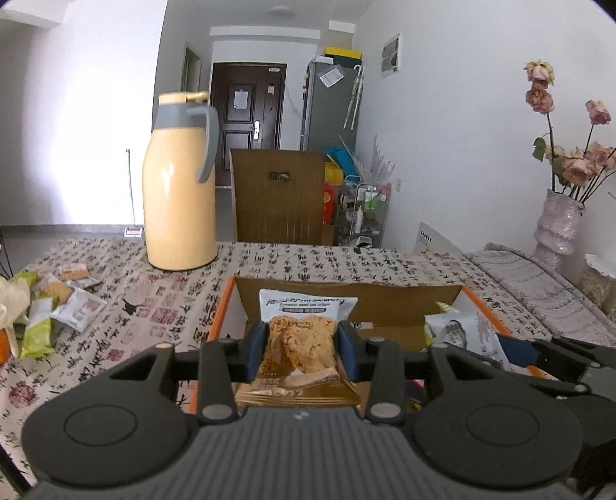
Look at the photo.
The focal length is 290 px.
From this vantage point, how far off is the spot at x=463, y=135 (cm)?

Roughly 113cm.

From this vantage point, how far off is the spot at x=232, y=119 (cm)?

Roughly 422cm.

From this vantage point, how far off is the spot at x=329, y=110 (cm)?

Roughly 272cm.

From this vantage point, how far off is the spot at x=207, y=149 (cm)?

Roughly 40cm.

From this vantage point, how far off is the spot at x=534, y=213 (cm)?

Roughly 74cm.

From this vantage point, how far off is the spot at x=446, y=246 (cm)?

Roughly 129cm.

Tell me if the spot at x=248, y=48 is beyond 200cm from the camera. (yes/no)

yes

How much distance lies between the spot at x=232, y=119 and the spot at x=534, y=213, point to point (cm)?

roughly 451cm

